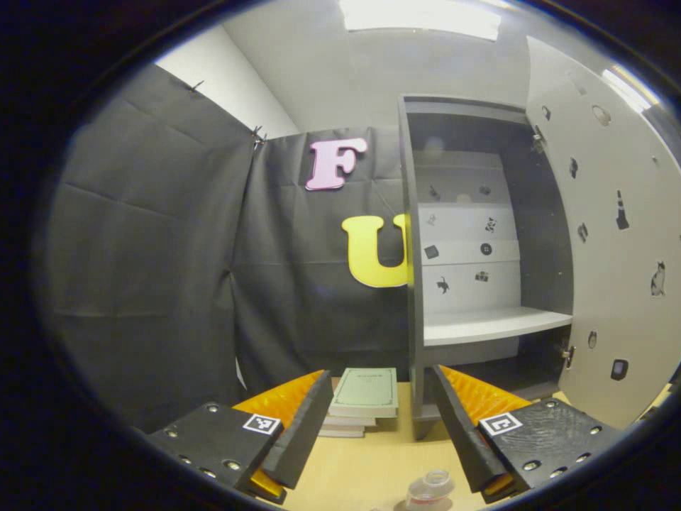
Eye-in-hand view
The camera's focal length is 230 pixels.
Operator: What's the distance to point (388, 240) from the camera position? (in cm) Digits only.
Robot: 90.5
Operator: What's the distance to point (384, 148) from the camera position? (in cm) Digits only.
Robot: 102.5
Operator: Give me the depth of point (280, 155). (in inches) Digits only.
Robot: 43.9
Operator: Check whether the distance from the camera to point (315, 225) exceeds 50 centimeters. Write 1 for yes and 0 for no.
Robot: 1
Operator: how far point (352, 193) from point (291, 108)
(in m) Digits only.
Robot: 2.136
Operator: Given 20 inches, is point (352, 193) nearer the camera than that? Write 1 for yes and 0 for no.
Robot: 0
